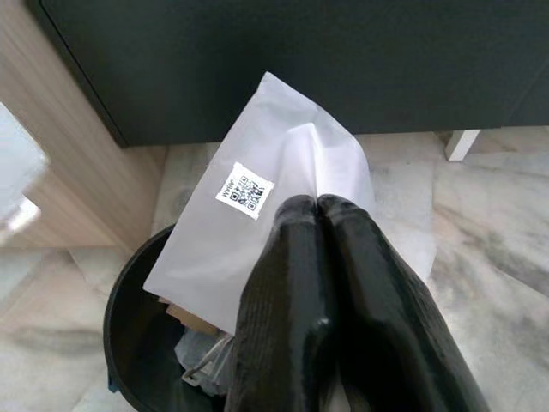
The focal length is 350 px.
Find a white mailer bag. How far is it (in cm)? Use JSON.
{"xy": [266, 215], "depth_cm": 11.5}
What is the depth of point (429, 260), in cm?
78.3
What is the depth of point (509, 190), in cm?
85.6
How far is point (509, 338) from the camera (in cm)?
68.7
